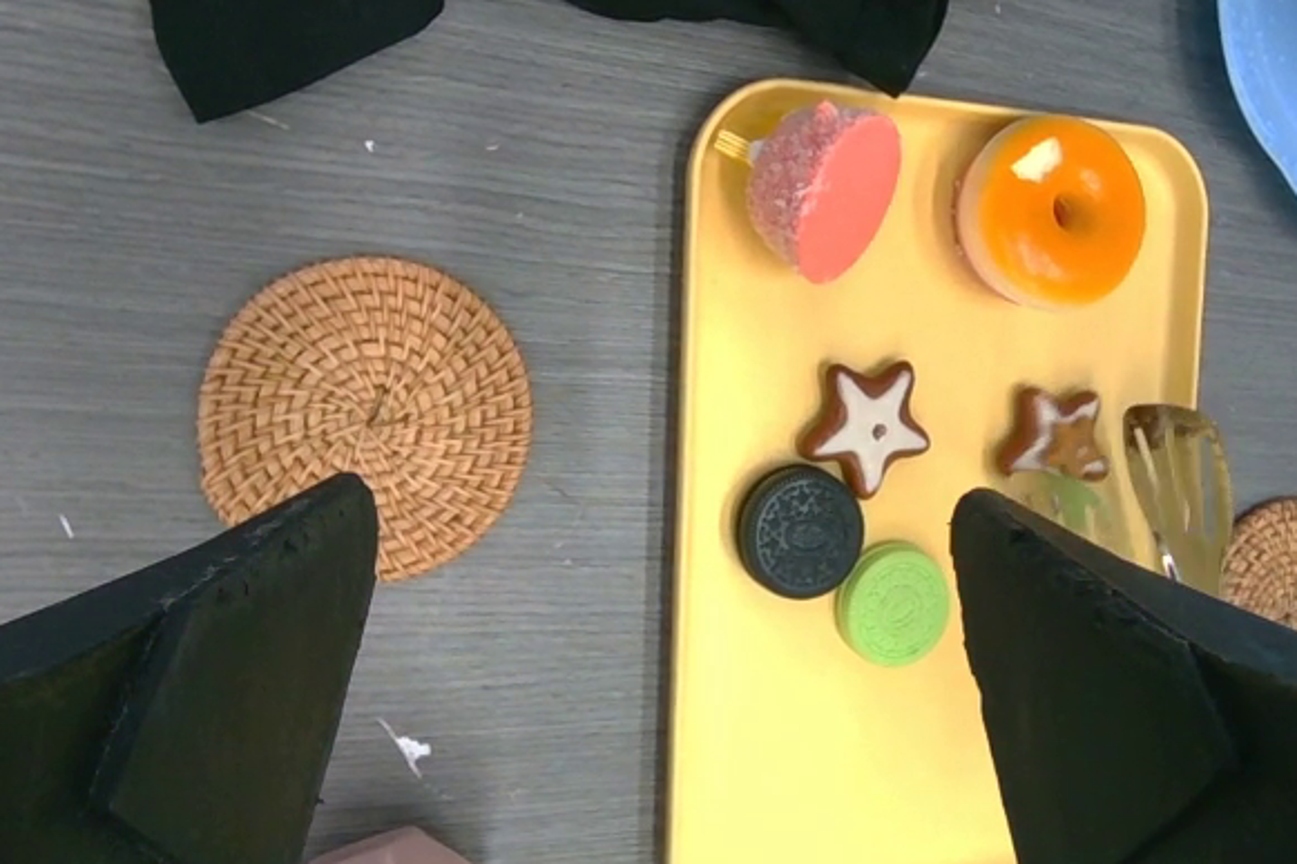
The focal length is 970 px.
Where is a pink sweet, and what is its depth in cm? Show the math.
Location: (822, 184)
Opposite edges: (789, 263), (851, 107)
Span in the image = √((851 − 789)² + (263 − 107)²) = 168 px
True span ≈ 4.9 cm
Depth = focal length × true span ÷ span in the image = 970 × 4.9 ÷ 168 = 28.3 cm
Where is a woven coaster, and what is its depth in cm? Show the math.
Location: (369, 382)
Opposite edges: (212, 354), (523, 465)
Span in the image = √((523 − 212)² + (465 − 354)²) = 330 px
True span ≈ 9.6 cm
Depth = focal length × true span ÷ span in the image = 970 × 9.6 ÷ 330 = 28.2 cm
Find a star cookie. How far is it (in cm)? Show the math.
Location: (860, 434)
Opposite edges: (862, 375), (866, 497)
Span in the image = √((866 − 862)² + (497 − 375)²) = 122 px
True span ≈ 4.3 cm
Depth = focal length × true span ÷ span in the image = 970 × 4.3 ÷ 122 = 34.2 cm
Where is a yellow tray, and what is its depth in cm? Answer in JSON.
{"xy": [836, 807], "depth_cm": 35.7}
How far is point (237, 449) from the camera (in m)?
0.277
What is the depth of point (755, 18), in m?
0.308
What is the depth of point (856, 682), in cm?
35.6
